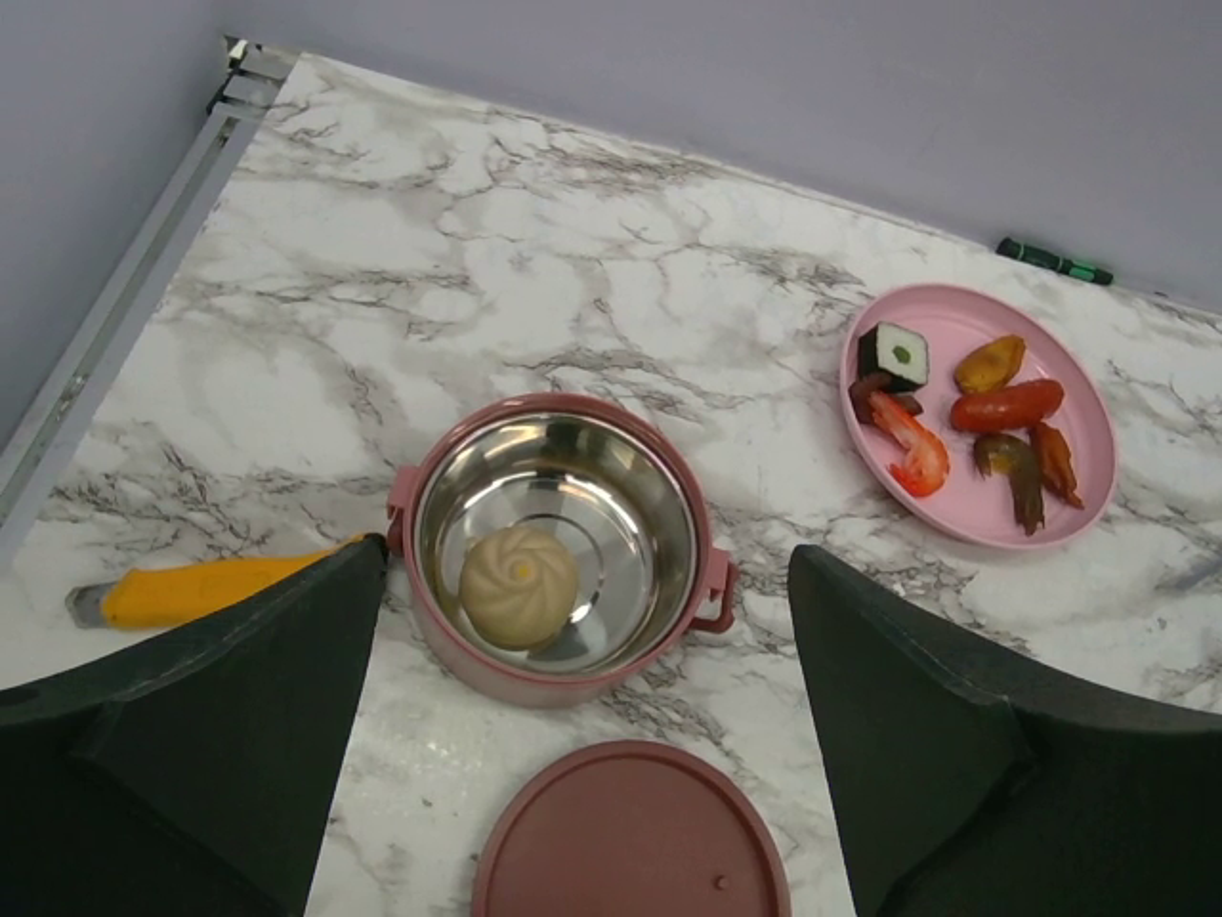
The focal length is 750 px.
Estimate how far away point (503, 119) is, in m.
0.55
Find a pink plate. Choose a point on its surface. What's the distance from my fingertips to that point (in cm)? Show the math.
Where the fingertips would meet: pixel (583, 562), depth ≈ 14.9 cm
Pink plate: pixel (957, 319), depth ≈ 54.3 cm
Forward = object depth − fingertip depth = 54.3 − 14.9 = 39.4 cm
Right of the fingertips ≈ 25.5 cm
Down from the fingertips ≈ -12.6 cm
Total distance = √(forward² + right² + down²) = √(39.4² + 25.5² + (-12.6)²) = 48.6 cm
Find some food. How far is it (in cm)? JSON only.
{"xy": [990, 363], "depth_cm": 51.4}
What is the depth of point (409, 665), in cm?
37.0
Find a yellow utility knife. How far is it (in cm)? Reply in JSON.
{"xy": [172, 597], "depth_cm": 34.7}
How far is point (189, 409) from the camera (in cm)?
40.4
